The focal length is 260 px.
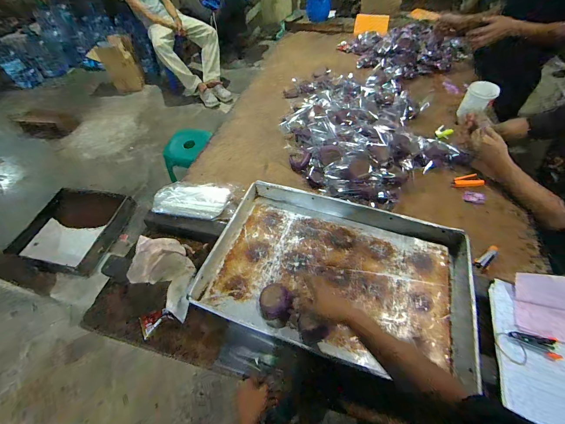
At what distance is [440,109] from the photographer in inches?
47.09

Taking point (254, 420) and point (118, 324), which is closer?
point (254, 420)

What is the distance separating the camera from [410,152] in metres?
0.966

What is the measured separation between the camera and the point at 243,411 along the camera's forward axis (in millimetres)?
495

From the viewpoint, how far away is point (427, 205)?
86.7 centimetres

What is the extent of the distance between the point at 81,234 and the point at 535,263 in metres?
2.127

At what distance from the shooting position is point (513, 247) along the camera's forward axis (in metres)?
0.774

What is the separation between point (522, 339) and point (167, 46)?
112.69 inches

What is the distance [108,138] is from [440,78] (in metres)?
2.339

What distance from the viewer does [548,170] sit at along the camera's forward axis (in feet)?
3.489

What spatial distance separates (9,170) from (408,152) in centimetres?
276.8

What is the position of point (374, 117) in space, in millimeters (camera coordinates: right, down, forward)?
(387, -396, 1098)

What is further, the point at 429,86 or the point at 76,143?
the point at 76,143

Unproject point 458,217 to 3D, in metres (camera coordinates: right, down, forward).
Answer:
(0.558, 0.019, 0.831)

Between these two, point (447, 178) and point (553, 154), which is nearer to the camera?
point (447, 178)

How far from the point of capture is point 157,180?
2.006 m

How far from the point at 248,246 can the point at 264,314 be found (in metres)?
0.195

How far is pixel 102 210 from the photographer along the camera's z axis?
175.3cm

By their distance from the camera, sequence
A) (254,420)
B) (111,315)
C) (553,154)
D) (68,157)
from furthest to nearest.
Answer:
(68,157)
(553,154)
(111,315)
(254,420)

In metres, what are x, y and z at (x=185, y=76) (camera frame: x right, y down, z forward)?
(-0.856, -1.203, 2.320)

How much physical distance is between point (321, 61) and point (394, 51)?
0.399 meters

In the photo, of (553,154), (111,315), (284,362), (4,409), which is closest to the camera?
(284,362)

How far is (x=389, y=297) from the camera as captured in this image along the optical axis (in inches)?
25.94
